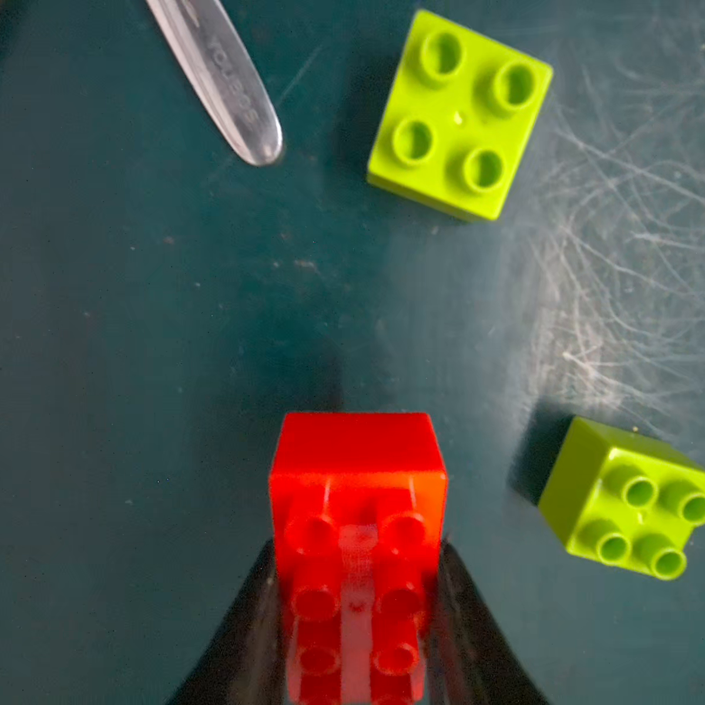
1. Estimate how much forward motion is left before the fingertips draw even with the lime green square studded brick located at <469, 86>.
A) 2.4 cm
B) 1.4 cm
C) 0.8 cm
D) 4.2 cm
D)
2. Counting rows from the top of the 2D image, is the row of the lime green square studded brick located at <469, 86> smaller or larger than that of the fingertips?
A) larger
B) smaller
B)
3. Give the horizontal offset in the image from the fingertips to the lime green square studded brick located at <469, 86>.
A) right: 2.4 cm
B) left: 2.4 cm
A)
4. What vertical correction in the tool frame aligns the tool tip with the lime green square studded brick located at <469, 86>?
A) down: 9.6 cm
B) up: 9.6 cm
B)
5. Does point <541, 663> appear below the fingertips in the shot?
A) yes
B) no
A)
